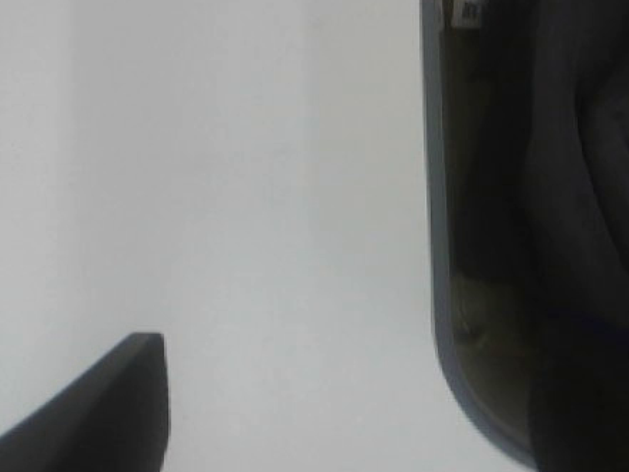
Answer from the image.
For this image, determine the depth of the dark grey folded towel seen at (x=608, y=177).
[A] 22.6in
[B] 6.4in
[C] 3.4in
[D] 12.0in
Answer: D
In this photo, does the spot at (x=127, y=255) lie less than 40in from the point the shot was taken from?
[A] No
[B] Yes
Answer: B
distance camera the spot at (x=283, y=167)
[A] 5.5in
[B] 17.7in
[C] 3.0in
[D] 9.8in
Answer: B
farther from camera: the spot at (x=223, y=184) than the spot at (x=584, y=414)?
[A] No
[B] Yes
Answer: B
Find the depth of the spot at (x=169, y=101).
[A] 84.7in
[B] 182.1in
[C] 39.4in
[D] 18.3in
Answer: D
depth of the spot at (x=582, y=91)
[A] 35.9in
[B] 21.1in
[C] 61.2in
[D] 12.4in
Answer: D
What is the distance between the camera and the spot at (x=448, y=464)?
[A] 4.4in
[B] 16.6in
[C] 8.5in
[D] 32.2in
Answer: B
distance from the dark grey folded towel seen at (x=608, y=177) to the spot at (x=584, y=414)?
[A] 13.4in
[B] 9.1in
[C] 6.1in
Answer: B
